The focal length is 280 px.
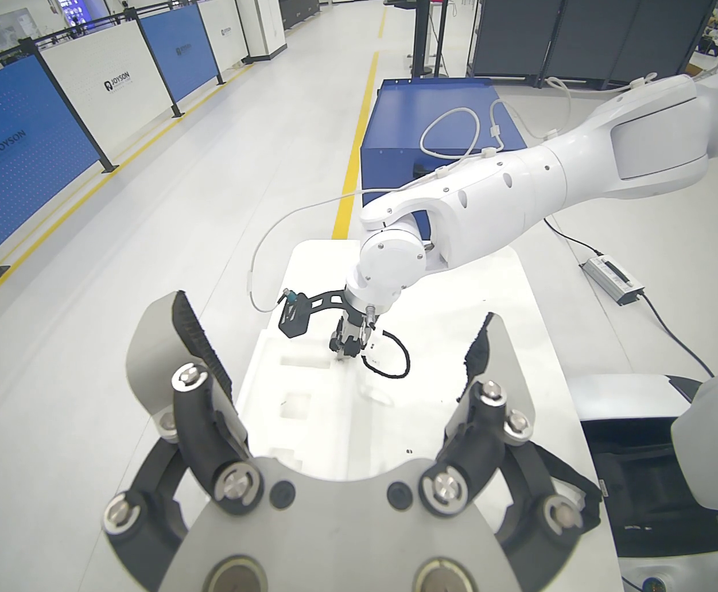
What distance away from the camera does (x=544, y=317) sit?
1294 mm

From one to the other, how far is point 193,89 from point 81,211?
2.64 metres

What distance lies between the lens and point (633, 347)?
117.2cm

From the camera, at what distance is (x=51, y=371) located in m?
1.20

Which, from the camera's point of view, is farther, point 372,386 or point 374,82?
point 374,82

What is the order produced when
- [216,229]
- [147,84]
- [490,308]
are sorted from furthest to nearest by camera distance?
[147,84] → [216,229] → [490,308]

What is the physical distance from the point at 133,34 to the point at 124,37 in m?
0.15

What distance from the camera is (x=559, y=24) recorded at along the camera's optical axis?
279.4 cm

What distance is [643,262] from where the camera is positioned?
148.7 cm

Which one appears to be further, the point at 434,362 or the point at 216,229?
the point at 216,229

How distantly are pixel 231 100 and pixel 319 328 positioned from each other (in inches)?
175.65

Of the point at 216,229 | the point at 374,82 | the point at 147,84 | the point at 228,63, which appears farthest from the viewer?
the point at 228,63

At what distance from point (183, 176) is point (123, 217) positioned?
0.63 meters

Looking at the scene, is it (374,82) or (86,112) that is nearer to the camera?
(86,112)

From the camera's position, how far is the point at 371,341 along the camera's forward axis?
1.887 feet

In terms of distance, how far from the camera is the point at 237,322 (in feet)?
4.42

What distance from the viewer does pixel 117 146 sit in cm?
272.4

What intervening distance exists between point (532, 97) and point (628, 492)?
3.94m

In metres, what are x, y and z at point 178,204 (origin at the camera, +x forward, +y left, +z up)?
(2.067, 1.425, 0.725)

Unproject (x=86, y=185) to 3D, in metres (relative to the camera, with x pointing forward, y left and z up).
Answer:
(2.422, 2.676, 1.094)

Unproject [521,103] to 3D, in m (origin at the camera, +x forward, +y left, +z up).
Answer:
(2.998, -1.794, 2.116)

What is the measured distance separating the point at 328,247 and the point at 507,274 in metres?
0.46

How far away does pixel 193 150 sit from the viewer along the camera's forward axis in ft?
8.81
